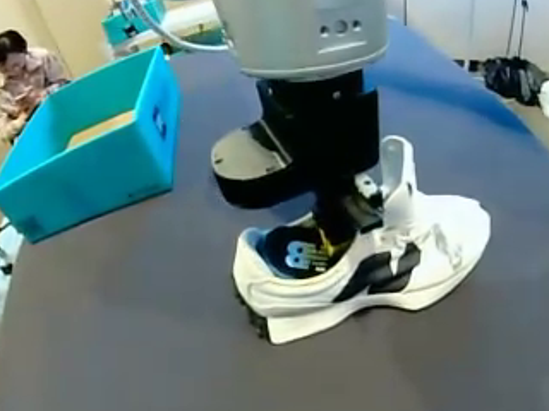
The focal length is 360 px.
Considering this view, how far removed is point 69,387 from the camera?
1.175 ft

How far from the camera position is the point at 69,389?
1.172 ft

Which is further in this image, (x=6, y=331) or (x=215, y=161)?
(x=6, y=331)

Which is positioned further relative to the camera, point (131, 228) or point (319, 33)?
point (131, 228)

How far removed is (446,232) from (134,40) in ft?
6.235

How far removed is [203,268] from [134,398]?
7.12 inches

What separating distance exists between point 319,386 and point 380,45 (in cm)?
29.7

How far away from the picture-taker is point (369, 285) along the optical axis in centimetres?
32.7

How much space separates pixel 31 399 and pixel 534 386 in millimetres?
612

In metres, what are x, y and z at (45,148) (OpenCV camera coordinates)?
(-0.500, -0.157, 0.687)

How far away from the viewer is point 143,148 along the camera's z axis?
50.3cm

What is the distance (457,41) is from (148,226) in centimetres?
244.0

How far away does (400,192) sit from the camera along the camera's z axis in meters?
0.284

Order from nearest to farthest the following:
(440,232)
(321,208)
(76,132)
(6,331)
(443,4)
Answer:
1. (321,208)
2. (440,232)
3. (6,331)
4. (76,132)
5. (443,4)

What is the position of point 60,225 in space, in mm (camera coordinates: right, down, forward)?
(-372, 14, 559)

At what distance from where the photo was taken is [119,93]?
0.786 meters

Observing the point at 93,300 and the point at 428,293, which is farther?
the point at 93,300

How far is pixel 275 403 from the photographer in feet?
1.022

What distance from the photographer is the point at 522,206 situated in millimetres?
427

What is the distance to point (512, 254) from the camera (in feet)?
1.241

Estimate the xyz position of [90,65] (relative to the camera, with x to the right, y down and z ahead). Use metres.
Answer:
(-1.537, -1.281, 2.663)

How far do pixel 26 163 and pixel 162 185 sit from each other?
1.078ft

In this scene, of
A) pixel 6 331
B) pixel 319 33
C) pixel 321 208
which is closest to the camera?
pixel 319 33
